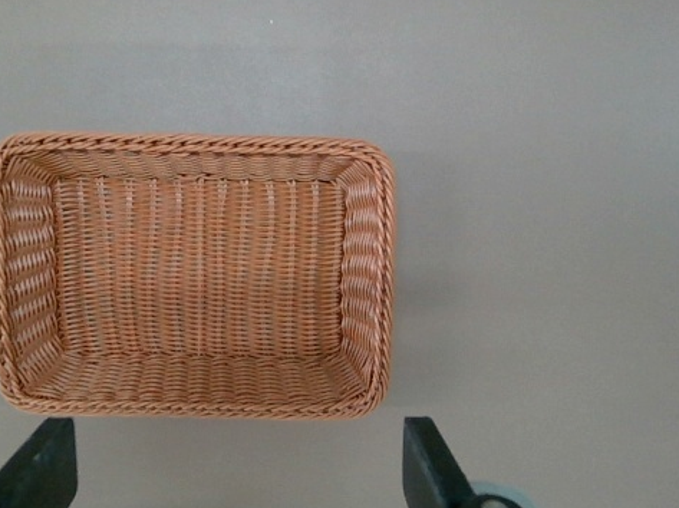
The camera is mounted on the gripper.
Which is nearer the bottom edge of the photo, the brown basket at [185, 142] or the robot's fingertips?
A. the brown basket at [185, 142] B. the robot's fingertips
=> B.
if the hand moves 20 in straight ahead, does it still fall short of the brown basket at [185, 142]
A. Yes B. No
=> B.
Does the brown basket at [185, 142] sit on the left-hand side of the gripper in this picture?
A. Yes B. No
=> A.
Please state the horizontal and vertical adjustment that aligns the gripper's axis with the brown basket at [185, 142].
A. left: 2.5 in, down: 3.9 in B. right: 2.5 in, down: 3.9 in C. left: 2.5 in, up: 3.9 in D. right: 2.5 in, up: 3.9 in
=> C.
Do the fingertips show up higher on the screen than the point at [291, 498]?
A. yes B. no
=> A.
